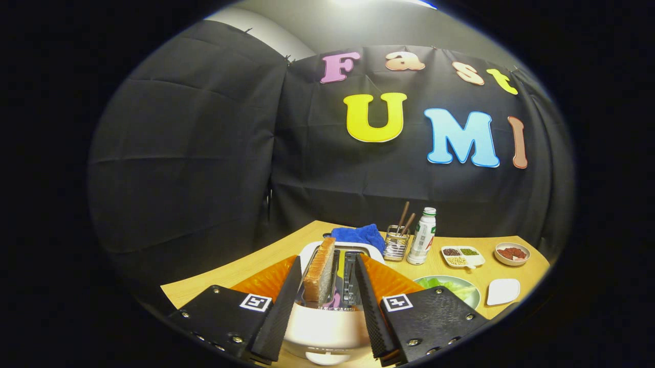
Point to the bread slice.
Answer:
[320, 276]

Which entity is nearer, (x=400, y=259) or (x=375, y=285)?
(x=375, y=285)

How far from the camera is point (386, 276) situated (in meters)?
0.099

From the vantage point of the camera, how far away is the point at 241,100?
714mm

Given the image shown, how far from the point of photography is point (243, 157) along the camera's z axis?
0.819m

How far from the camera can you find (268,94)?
878mm

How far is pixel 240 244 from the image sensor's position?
2.695 feet

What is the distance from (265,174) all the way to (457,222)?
1.092 m

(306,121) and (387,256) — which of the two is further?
(306,121)

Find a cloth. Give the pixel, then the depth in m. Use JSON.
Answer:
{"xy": [358, 236], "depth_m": 0.518}

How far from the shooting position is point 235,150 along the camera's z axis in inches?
29.94

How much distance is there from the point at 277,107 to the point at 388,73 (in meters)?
0.762

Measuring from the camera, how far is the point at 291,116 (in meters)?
0.931

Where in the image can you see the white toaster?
(327, 327)

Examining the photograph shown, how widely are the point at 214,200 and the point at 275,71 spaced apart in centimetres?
107.8

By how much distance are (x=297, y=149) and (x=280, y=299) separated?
3.059 feet

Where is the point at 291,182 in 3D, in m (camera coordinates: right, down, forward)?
(-0.239, -0.051, 0.943)

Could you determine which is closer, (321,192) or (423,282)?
(423,282)

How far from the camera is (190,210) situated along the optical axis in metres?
0.545

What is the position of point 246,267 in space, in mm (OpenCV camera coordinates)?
(-226, 233, 353)
